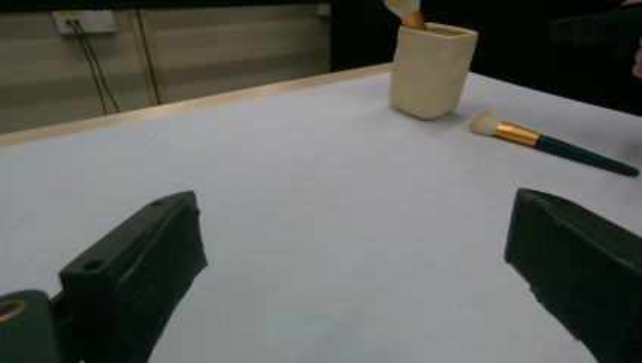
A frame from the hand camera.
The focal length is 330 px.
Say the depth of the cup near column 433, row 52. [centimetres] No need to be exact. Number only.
39
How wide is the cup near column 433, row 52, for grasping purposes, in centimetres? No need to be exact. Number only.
9
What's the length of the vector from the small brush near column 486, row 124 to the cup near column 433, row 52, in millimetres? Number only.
112
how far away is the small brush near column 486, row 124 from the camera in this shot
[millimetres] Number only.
409
